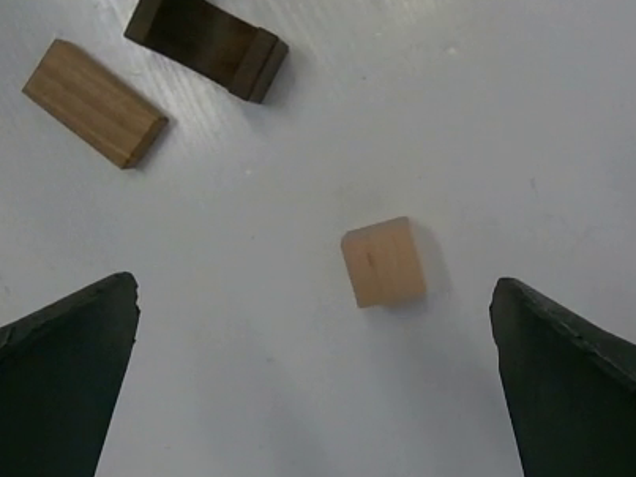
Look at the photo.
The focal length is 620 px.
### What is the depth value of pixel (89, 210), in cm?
approx. 30 centimeters

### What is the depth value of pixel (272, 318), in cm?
approx. 30 centimeters

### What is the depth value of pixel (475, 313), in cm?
approx. 29 centimeters

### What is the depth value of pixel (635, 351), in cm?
approx. 10 centimeters

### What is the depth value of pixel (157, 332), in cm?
approx. 31 centimeters

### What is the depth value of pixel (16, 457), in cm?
approx. 10 centimeters

